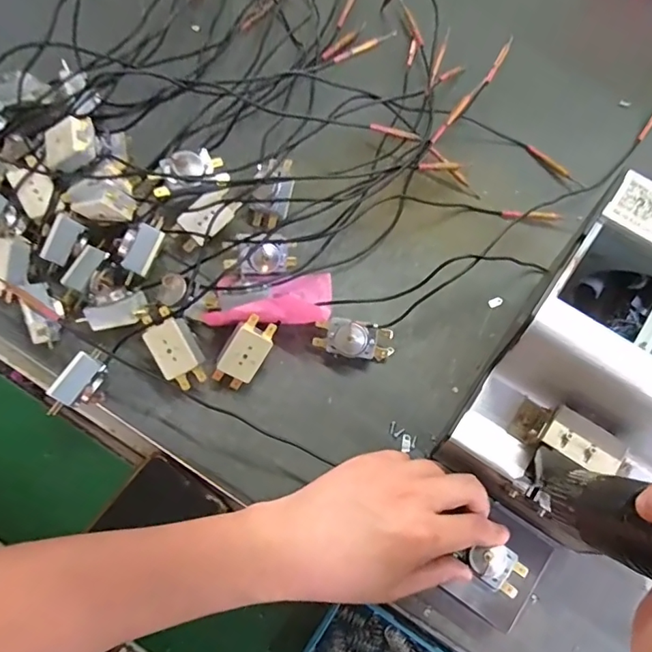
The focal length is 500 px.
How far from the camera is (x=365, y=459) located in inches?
12.07

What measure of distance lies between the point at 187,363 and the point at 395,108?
28.9cm

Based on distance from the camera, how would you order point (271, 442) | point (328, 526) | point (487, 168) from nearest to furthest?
point (328, 526) → point (271, 442) → point (487, 168)

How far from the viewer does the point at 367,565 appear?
0.259 m

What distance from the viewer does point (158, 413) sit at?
0.391 meters

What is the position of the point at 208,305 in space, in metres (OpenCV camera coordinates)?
(-0.088, -0.013, 0.398)

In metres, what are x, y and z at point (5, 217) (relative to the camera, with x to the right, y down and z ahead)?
(-0.239, -0.078, 0.414)

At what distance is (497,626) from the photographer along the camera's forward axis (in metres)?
0.298

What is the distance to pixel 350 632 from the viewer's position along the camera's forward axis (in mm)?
338

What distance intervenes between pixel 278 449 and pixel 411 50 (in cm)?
39.9

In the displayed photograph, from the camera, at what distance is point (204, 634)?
1.179 ft

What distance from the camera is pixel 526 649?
30.8 centimetres

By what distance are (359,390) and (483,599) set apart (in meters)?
0.174

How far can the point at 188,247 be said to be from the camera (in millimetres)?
432

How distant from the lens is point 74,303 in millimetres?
410

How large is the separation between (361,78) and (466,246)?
0.714 ft

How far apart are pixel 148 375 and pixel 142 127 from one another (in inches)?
8.59

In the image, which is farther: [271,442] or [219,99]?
[219,99]

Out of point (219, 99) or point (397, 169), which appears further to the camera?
point (219, 99)

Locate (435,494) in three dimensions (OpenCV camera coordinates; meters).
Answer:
(0.067, 0.103, 0.285)

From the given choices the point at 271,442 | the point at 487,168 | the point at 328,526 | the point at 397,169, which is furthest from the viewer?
the point at 487,168

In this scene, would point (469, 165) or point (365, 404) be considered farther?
point (469, 165)

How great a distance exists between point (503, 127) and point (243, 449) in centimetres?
37.9
